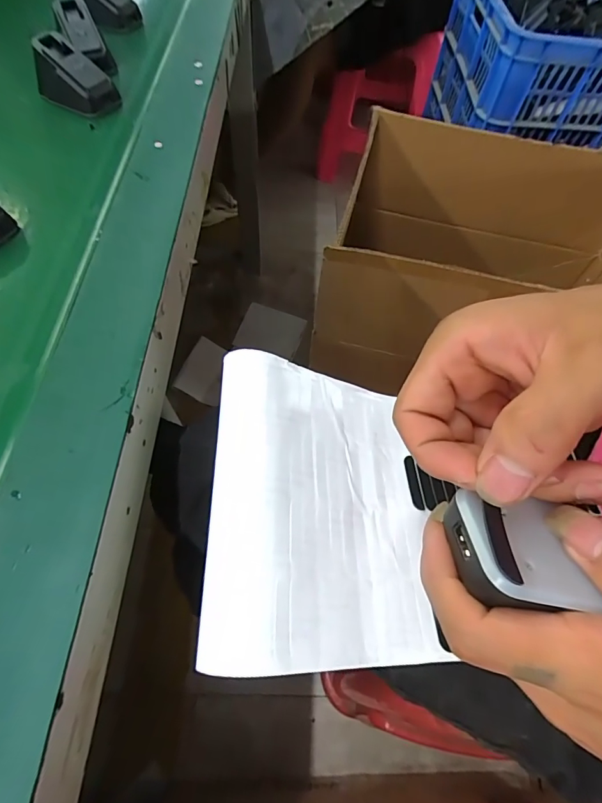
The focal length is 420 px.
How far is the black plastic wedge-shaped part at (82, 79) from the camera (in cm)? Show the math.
Edge pixels: (33, 37), (116, 109)
Real size ≈ 9.8 cm
Apparent size = √((116 − 33)² + (109 − 37)²) = 110 px
Depth = focal length × real size ÷ apparent size = 420 × 9.8 ÷ 110 = 37.4 cm
